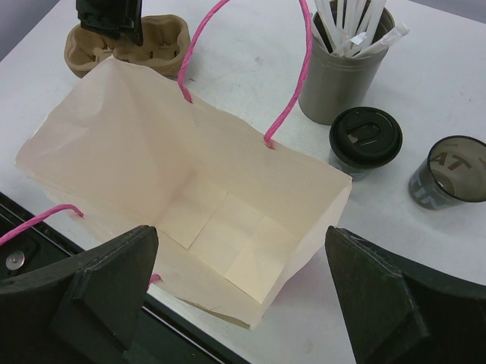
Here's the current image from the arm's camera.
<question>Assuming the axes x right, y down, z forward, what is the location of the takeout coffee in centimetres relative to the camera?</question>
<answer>(15.7, -5.0, 37.1)</answer>
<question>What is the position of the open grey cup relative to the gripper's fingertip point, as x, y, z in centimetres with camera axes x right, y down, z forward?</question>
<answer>(30.9, -3.0, 27.6)</answer>
